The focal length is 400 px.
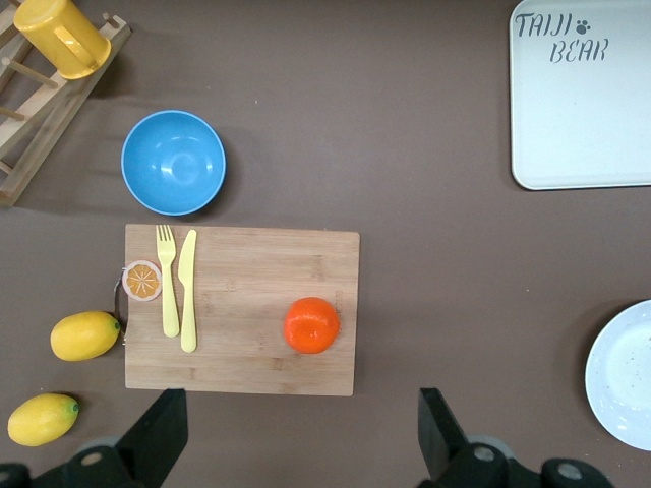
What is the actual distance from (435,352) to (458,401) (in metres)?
0.083

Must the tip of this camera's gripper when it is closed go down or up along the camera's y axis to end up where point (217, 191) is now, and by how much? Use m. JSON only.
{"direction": "up", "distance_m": 0.136}

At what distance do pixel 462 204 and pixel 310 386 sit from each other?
34.3 cm

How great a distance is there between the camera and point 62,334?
517 mm

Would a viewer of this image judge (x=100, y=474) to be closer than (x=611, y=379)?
Yes

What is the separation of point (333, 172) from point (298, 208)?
0.072 meters

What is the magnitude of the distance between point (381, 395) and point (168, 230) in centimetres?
39.1

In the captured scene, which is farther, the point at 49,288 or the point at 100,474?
the point at 49,288

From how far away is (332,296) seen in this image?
0.562m

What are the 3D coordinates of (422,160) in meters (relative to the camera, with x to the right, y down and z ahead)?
(0.135, -0.127, 0.565)

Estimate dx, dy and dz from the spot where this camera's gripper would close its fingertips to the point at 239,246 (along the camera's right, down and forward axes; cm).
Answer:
(-11.5, -6.5, 39.1)

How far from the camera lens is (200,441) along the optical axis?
584mm

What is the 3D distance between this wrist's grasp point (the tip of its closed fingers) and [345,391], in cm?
43.4

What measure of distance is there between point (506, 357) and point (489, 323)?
0.057 metres

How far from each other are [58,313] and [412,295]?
0.517m

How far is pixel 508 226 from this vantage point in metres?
0.573

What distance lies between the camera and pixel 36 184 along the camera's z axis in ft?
1.830

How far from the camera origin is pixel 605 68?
0.560 m

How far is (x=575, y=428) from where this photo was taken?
595 mm

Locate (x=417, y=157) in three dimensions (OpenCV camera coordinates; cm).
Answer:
(12.7, -13.1, 56.5)

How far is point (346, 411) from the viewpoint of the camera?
1.919 feet

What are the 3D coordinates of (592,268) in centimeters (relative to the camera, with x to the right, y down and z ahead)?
(39.1, 3.0, 57.9)

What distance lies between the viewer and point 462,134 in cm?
56.4

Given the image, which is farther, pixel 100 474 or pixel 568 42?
pixel 568 42

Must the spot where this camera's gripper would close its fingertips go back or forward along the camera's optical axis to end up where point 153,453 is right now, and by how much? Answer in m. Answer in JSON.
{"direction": "back", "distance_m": 0.042}
